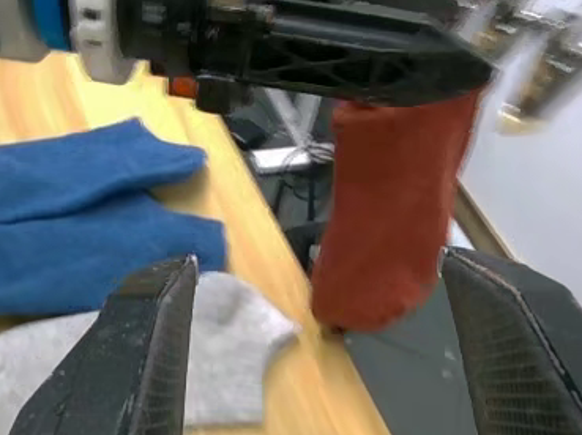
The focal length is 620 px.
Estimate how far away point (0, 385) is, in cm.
32.2
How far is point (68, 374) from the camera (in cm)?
6.9
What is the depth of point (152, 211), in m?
0.430
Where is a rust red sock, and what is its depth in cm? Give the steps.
Position in the image: (390, 211)
Opposite edges: (334, 200), (451, 216)
Apparent size = sqrt((451 - 334)**2 + (216 - 200)**2) = 118 px
Physical size ~ 6.8 cm
Distance = focal length * physical size / apparent size = 620 * 6.8 / 118 = 35.7 cm
